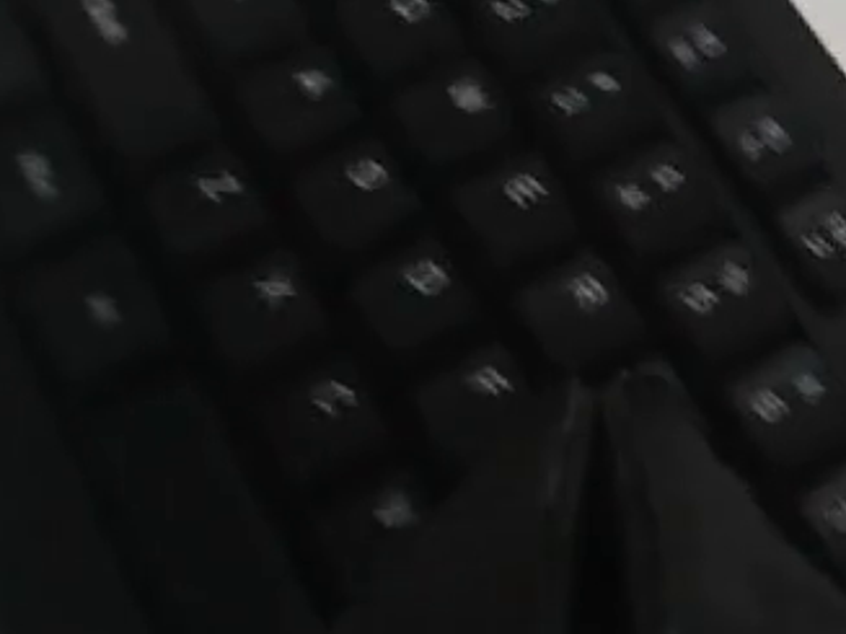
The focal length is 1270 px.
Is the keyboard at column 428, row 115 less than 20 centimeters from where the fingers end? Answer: Yep.
